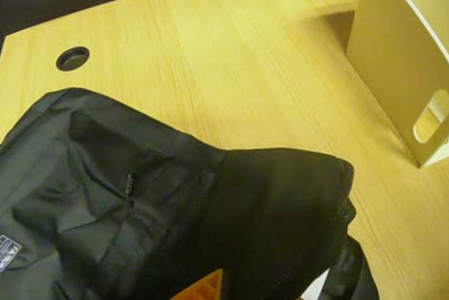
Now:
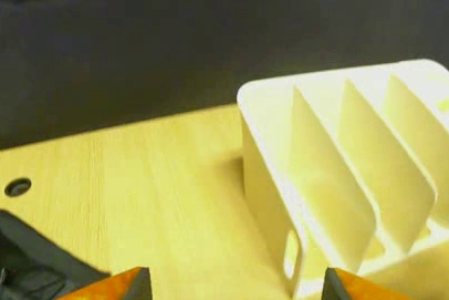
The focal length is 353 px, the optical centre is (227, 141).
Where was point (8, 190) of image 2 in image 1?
[61, 64]
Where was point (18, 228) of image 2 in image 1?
[111, 111]
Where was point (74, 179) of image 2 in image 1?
[143, 43]
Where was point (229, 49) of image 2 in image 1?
out of view
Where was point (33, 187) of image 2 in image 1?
[93, 56]
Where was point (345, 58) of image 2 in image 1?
out of view
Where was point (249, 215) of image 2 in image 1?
[353, 81]
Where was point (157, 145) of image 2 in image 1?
[234, 7]
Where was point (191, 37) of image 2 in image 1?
out of view
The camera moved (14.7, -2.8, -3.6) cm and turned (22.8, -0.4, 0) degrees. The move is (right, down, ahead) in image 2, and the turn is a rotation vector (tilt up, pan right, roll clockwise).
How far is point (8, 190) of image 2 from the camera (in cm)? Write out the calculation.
Match in image 1: (61, 64)
Lens distortion: too large to triangulate
Depth by eye ~ 54.9 cm
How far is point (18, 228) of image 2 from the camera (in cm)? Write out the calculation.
Match in image 1: (111, 111)
Lens distortion: too large to triangulate
Depth by eye ~ 39.9 cm
